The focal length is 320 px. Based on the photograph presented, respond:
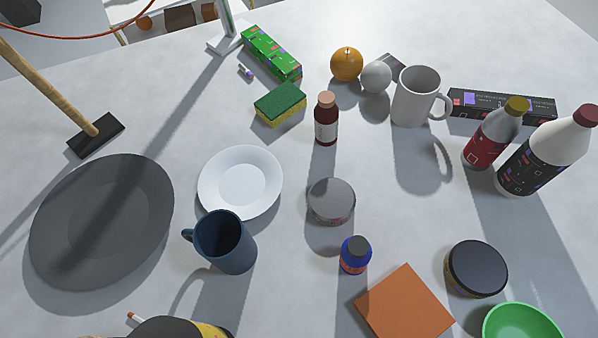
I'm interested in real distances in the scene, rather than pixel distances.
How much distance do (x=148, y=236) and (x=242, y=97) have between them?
1.158ft

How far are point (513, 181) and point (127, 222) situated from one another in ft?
2.237

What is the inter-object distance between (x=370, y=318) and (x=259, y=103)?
453 mm

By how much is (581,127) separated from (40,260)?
2.801 ft

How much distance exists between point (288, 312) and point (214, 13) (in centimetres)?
132.4

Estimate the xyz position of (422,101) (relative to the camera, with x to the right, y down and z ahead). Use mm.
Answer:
(225, -124, 584)

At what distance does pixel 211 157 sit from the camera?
2.161 feet

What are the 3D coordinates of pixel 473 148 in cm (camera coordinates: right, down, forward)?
(30.7, -3.5, 56.6)

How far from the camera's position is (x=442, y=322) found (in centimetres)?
46.2

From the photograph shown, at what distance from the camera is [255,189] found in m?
0.611

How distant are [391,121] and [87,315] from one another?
0.650m

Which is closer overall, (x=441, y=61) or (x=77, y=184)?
(x=77, y=184)

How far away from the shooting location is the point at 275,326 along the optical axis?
497 mm

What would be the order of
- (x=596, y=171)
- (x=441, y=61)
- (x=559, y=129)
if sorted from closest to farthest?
1. (x=559, y=129)
2. (x=596, y=171)
3. (x=441, y=61)

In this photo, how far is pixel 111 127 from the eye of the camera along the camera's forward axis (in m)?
0.697

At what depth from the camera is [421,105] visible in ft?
1.957

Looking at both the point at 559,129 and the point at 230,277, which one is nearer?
the point at 559,129

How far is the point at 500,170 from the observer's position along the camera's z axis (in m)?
0.568

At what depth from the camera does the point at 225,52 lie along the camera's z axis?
2.624 feet

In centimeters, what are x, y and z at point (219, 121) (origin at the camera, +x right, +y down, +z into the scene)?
(-17.3, -10.4, 70.3)

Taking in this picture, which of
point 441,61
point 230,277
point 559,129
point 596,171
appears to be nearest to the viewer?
point 559,129

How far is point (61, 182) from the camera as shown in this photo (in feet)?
2.067

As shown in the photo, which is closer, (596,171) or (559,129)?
(559,129)
